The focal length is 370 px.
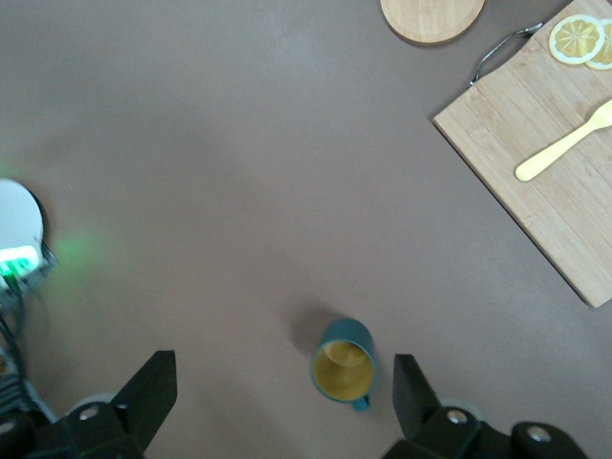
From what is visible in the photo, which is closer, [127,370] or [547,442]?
[547,442]

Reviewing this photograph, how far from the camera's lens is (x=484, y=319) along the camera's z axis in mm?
516

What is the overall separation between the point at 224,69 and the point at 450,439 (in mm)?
568

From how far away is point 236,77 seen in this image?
54.8 centimetres

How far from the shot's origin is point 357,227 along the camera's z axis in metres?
0.536

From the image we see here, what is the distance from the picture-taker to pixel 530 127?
0.475m

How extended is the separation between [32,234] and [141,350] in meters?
0.260

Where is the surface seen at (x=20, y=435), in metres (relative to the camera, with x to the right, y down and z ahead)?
(-0.074, 0.052, 0.095)

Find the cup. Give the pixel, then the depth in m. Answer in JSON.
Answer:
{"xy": [344, 365], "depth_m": 0.524}

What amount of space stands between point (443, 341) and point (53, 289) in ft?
2.101

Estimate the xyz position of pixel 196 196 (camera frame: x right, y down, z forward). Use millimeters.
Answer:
(-174, -57, 573)

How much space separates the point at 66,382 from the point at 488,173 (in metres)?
0.755

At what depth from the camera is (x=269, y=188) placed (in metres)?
0.553

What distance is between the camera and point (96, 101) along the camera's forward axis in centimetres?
58.9

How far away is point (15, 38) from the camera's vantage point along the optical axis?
0.603 meters

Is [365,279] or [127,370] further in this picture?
[127,370]

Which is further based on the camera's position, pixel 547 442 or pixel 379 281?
pixel 379 281

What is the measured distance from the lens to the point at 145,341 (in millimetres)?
606
